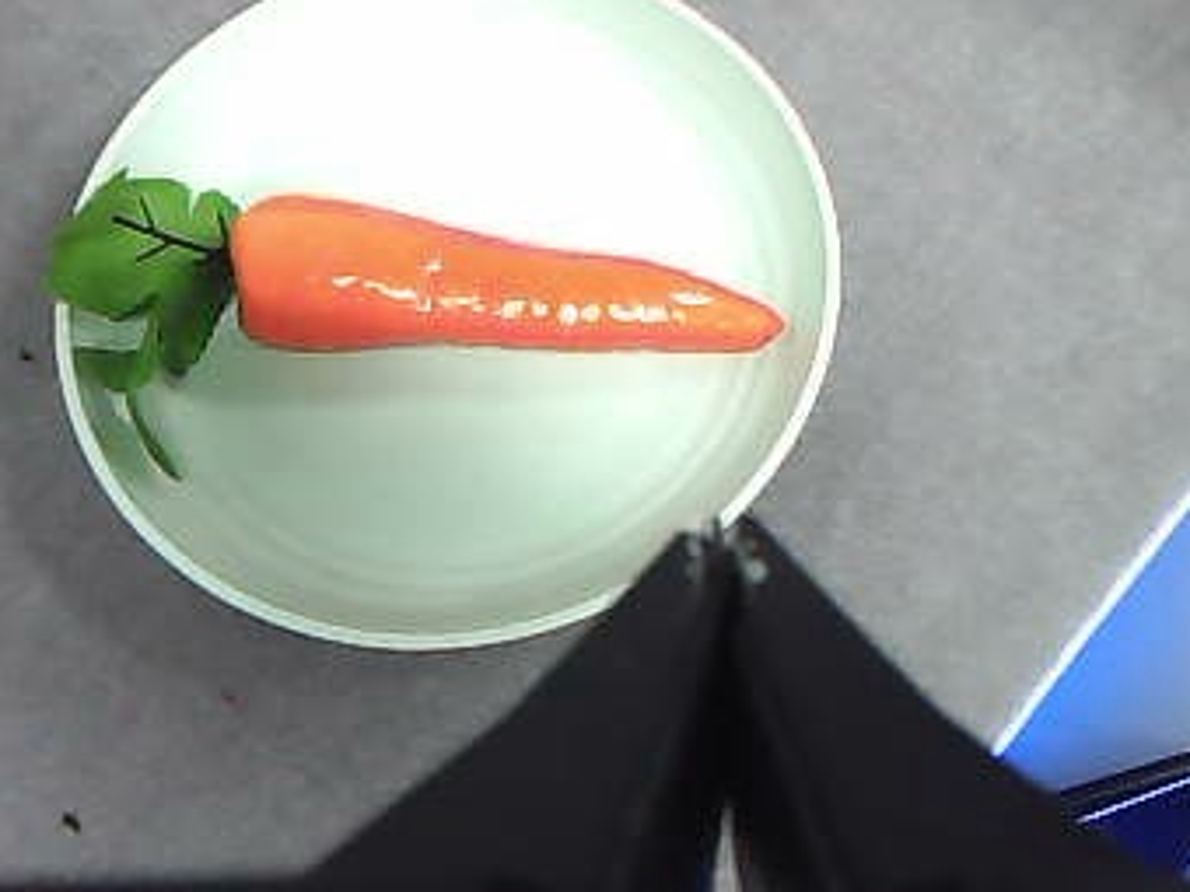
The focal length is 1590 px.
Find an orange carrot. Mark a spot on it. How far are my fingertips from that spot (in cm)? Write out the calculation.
Where the fingertips would meet: pixel (721, 571), depth: about 13.3 cm
Orange carrot: pixel (334, 274), depth: about 40.1 cm
Ahead = object depth - fingertip depth = 40.1 - 13.3 = 26.8 cm
Right of the fingertips: about -9.8 cm
Down from the fingertips: about -2.1 cm
Total distance = sqrt(ahead^2 + right^2 + down^2) = sqrt(26.8^2 + (-9.8)^2 + (-2.1)^2) = 28.6 cm
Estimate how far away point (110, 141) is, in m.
0.433
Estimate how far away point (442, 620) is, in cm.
38.7
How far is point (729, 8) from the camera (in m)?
0.472
